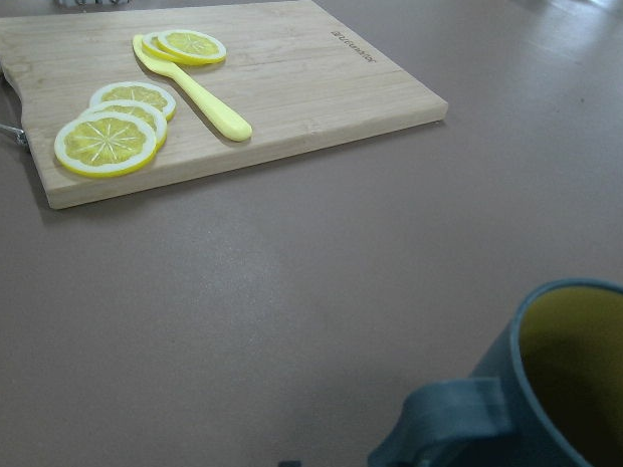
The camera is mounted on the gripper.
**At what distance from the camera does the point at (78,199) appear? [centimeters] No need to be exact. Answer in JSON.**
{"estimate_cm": 28}

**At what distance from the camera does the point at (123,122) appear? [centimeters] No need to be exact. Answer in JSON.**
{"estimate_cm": 30}

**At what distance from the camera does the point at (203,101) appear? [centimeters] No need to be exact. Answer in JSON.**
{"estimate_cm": 34}

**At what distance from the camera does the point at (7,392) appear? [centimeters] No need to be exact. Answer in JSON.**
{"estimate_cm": 20}

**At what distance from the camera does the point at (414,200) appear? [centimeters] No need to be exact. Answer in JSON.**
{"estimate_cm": 34}

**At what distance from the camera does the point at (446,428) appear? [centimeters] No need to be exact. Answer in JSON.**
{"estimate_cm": 14}

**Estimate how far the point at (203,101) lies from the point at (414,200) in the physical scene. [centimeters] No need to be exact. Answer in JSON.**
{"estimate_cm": 17}

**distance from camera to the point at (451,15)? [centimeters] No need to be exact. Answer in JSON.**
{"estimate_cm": 64}

